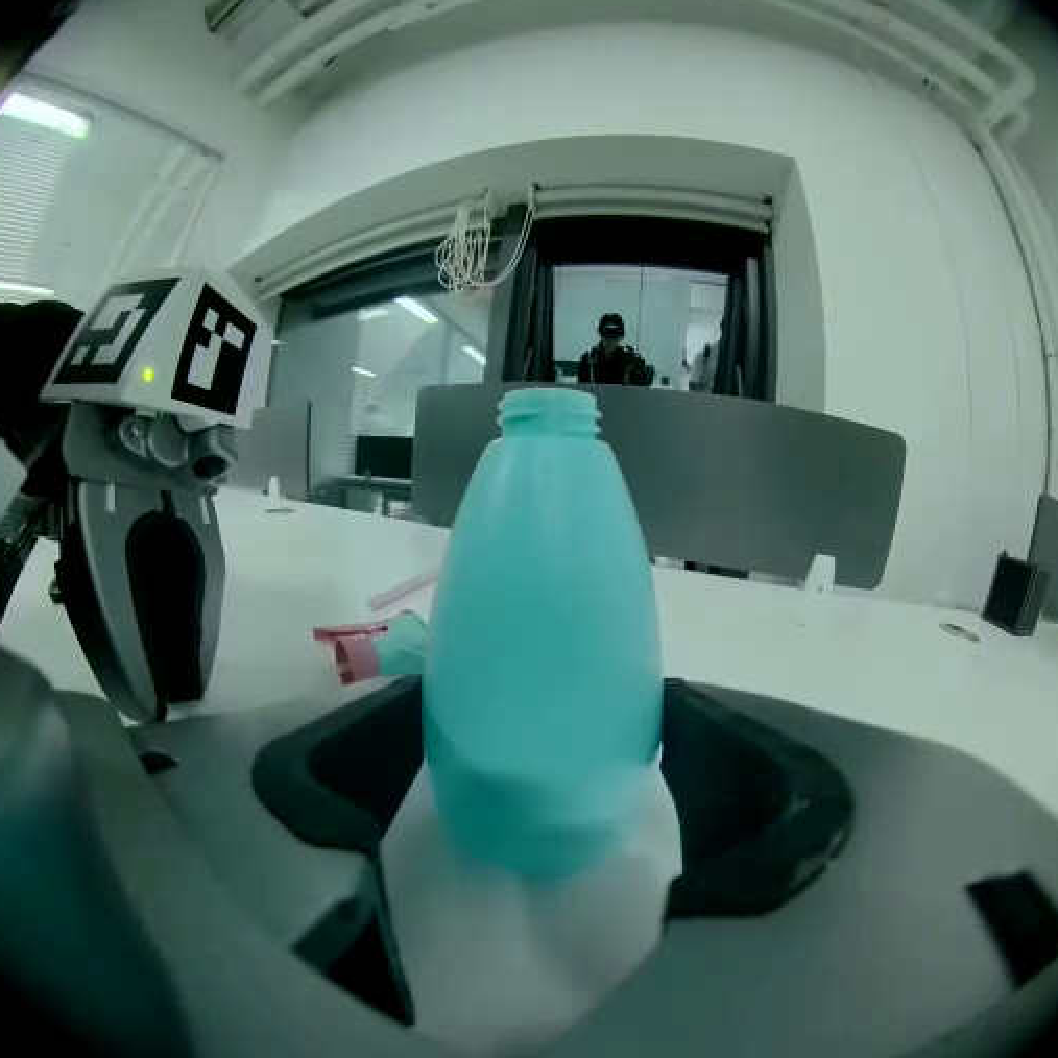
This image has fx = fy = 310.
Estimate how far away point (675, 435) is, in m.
0.397
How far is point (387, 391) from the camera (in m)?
1.402
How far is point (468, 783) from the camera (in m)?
0.065
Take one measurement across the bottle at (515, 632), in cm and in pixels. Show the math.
True size ≈ 5.7 cm
Opposite edges: (430, 632), (656, 632)
Apparent size = 656 - 430 = 226 px
